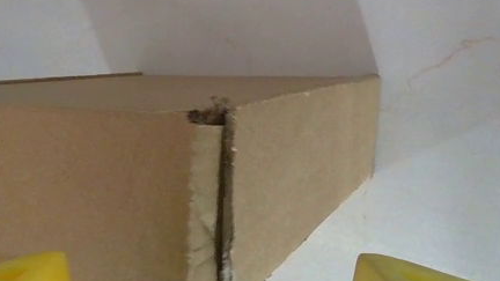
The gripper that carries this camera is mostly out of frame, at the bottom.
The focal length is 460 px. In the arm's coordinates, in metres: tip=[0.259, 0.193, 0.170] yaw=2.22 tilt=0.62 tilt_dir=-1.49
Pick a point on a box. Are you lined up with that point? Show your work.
Box: pixel (176, 187)
Going straight down, the gripper lands at: (240, 251)
Error right in the picture ≈ -0.008 m
Error up in the picture ≈ 0.017 m
Picture right, in the arm's axes = (cos(yaw), sin(yaw)) = (cos(2.22), sin(2.22)) = (-0.605, 0.797)
Picture up, in the arm's axes = (-sin(yaw), cos(yaw)) = (-0.797, -0.605)
Move = error right × picture right + error up × picture up = -0.008 × (-0.605, 0.797) + 0.017 × (-0.797, -0.605) = (-0.009, -0.017) m
Target = tip + move = (0.259, 0.193) + (-0.009, -0.017) = (0.250, 0.176) m
Distance to move = √((-0.009)² + (-0.017)²) = 0.019 m
Lined up (within 0.02 m)? 0.019 < 0.02, so yes
